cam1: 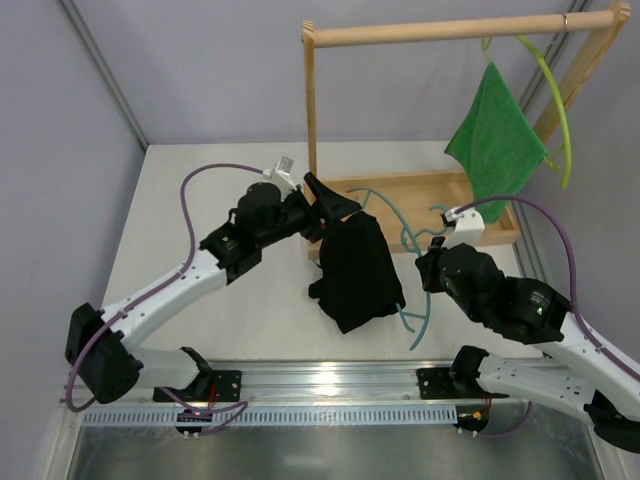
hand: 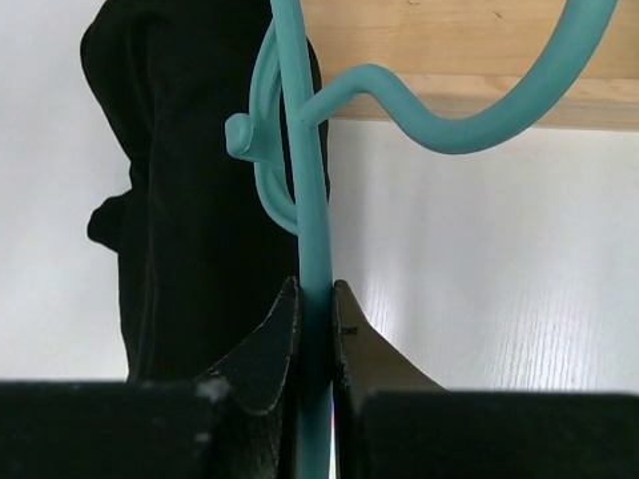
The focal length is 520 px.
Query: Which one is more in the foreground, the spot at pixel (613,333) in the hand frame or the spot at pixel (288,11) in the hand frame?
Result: spot at pixel (288,11) in the hand frame
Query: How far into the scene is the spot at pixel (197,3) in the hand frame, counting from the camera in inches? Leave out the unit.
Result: 8.7
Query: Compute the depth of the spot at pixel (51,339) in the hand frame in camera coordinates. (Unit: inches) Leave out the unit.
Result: 17.5
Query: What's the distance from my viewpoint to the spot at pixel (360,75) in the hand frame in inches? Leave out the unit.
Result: 4.6
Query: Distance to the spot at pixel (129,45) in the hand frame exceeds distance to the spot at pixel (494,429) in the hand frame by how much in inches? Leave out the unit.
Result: 7.6
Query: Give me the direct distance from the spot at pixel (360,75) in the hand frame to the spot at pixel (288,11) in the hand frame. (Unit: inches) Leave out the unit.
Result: 0.9
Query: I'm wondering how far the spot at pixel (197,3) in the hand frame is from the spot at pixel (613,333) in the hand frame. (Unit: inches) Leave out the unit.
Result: 13.5
